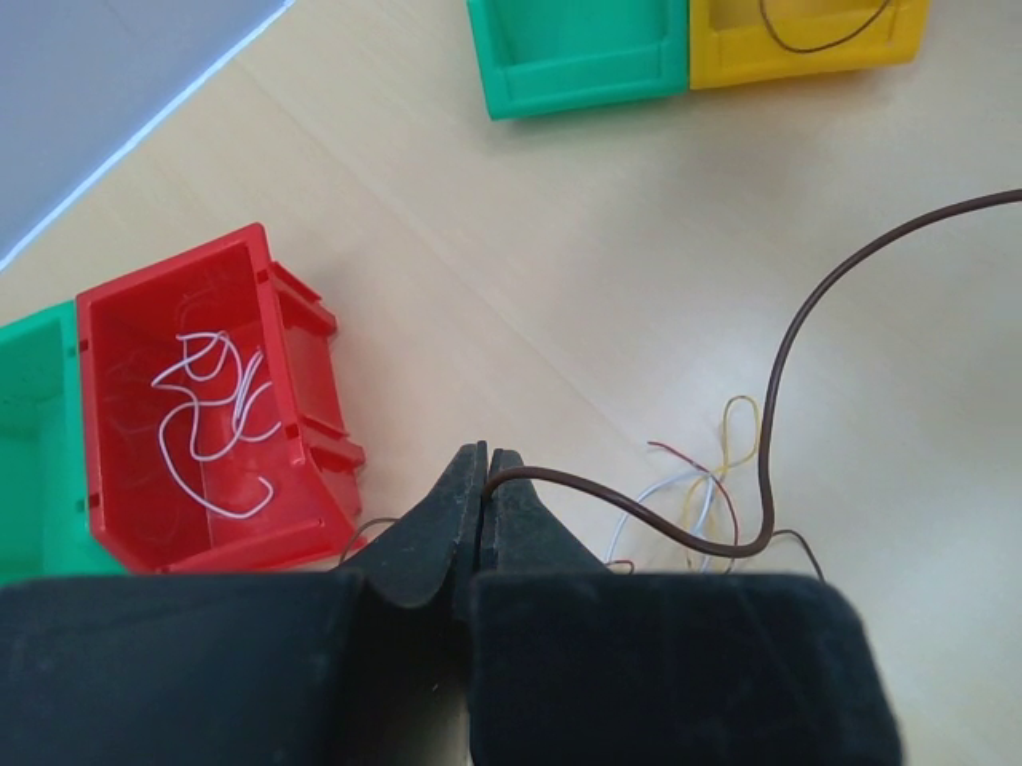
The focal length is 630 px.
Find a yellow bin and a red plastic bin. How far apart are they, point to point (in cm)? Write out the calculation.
Yellow bin: pixel (804, 35), depth ≈ 33.6 cm
Red plastic bin: pixel (225, 286), depth ≈ 36.3 cm
Offset across the image ≈ 35.2 cm
Depth offset = 36.3 − 33.6 = 2.7 cm
Straight-line distance = √(offset across the image² + depth offset²) = √(35.2² + 2.7²) = 35.3 cm
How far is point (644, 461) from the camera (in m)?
0.34
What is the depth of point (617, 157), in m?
0.39
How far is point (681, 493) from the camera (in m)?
0.33
